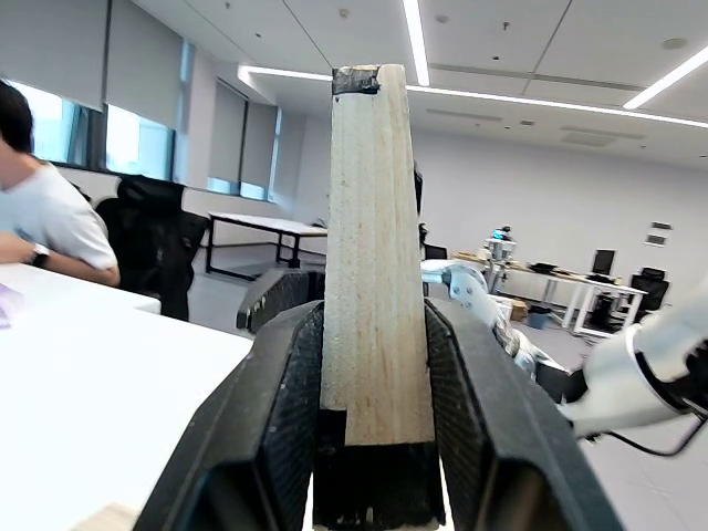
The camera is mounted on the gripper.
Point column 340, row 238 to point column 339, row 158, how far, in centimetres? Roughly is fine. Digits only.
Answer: 3
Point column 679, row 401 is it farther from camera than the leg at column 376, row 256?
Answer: yes
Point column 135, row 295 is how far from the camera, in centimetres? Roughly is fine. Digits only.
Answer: 74
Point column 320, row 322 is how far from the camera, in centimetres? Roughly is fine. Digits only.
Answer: 9
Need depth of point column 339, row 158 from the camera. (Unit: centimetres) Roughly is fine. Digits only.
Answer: 11
